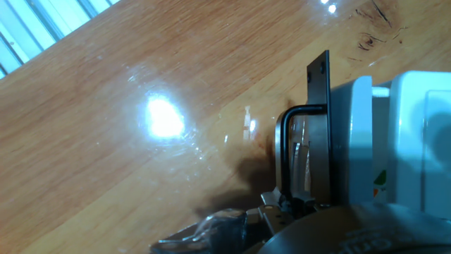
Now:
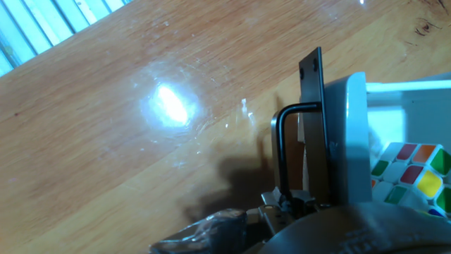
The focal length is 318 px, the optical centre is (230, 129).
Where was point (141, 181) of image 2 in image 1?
[82, 221]
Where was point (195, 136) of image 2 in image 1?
[136, 171]
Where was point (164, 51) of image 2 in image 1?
[99, 87]
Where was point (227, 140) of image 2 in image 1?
[170, 172]
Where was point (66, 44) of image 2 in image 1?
out of view
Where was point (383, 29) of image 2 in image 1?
[324, 47]
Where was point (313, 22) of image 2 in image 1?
[251, 46]
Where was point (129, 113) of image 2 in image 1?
[66, 153]
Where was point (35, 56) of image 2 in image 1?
out of view
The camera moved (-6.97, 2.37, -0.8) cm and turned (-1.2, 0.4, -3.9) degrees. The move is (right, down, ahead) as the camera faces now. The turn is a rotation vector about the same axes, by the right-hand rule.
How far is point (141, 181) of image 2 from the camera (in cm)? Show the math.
Match in image 1: (82, 221)
Lens distortion: small
Corrected for the turn = (82, 221) rotated by (1.2, -0.4, 3.9) degrees = (74, 204)
Shift in x = 74 - 141 = -67 px
Pixels from centre = 74 - 230 = -156 px
Depth = (focal length × move right - pixels from centre × move ahead) / shift = (318 × (-6.97) - (-156) × (-0.8)) / (-67) = (-2216.46 - 124.8) / (-67) = -2341.26 / (-67) = 34.9 cm
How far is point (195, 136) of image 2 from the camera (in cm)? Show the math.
Match in image 1: (136, 171)
Lens distortion: small
Corrected for the turn = (136, 171) rotated by (1.2, -0.4, 3.9) degrees = (131, 158)
Shift in x = 131 - 195 = -64 px
Pixels from centre = 131 - 230 = -99 px
Depth = (focal length × move right - pixels from centre × move ahead) / shift = (318 × (-6.97) - (-99) × (-0.8)) / (-64) = (-2216.46 - 79.2) / (-64) = -2295.66 / (-64) = 35.9 cm
